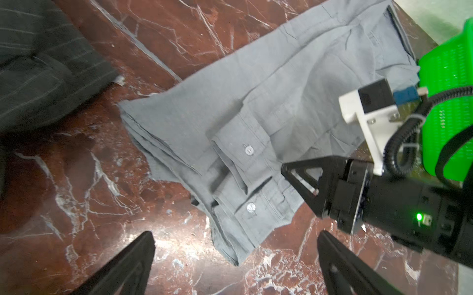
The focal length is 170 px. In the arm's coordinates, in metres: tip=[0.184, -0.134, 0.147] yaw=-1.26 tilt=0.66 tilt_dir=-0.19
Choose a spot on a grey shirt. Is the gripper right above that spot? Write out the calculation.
Grey shirt: pixel (252, 115)
Where the gripper would land: (199, 201)
Error right in the image ≈ 0.073 m
Error up in the image ≈ 0.109 m
Image right, in the arm's axes = (cos(yaw), sin(yaw)) = (cos(-1.26), sin(-1.26)) = (0.306, -0.952)
Image up, in the arm's axes = (-sin(yaw), cos(yaw)) = (0.952, 0.306)
Move = error right × image right + error up × image up = 0.073 × (0.306, -0.952) + 0.109 × (0.952, 0.306) = (0.126, -0.036) m
New position = tip + move = (0.184, -0.134) + (0.126, -0.036) = (0.310, -0.170) m
Distance to move = √(0.126² + (-0.036)²) = 0.131 m
Lined up (within 0.02 m)? 0.131 ≥ 0.02, so no
